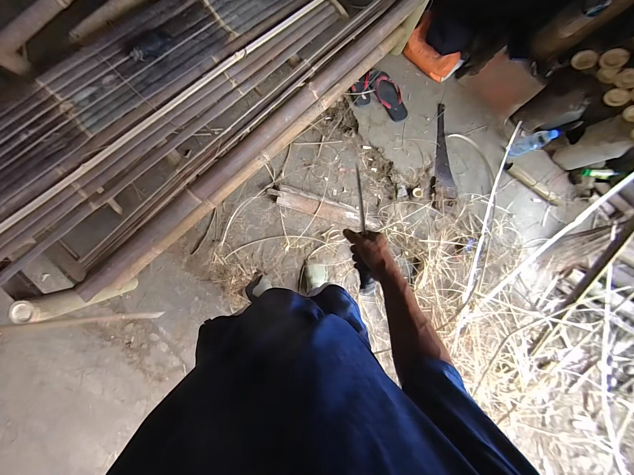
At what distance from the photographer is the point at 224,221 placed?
1.257 metres

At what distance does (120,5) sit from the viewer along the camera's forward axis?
878 millimetres

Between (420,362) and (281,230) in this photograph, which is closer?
(420,362)

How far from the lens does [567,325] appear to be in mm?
1237

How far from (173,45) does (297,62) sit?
38.9 cm

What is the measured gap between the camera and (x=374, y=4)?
37.53 inches

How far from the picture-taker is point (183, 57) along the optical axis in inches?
34.34

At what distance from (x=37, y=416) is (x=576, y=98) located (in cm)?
254.0

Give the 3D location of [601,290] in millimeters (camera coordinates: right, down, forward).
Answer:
(1194, 225, 1164)

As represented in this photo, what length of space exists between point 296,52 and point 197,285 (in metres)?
1.017

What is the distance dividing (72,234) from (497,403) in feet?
6.339

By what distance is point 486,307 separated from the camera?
1.136m

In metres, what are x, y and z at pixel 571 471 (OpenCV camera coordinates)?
(1.105, 1.017, 1.201)

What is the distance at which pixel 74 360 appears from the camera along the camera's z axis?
1.218m

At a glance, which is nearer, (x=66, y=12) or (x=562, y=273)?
(x=66, y=12)

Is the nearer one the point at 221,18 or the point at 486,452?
the point at 486,452

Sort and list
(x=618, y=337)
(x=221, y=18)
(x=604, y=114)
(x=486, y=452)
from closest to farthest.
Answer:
(x=486, y=452), (x=221, y=18), (x=604, y=114), (x=618, y=337)

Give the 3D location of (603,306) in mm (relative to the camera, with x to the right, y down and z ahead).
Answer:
(1216, 291, 1176)

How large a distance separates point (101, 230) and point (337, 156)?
104.4 cm

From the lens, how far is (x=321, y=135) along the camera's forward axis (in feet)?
4.193

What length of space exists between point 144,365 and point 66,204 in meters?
0.785

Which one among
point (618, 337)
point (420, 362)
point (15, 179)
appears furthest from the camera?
point (618, 337)

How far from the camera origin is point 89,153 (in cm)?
82.5
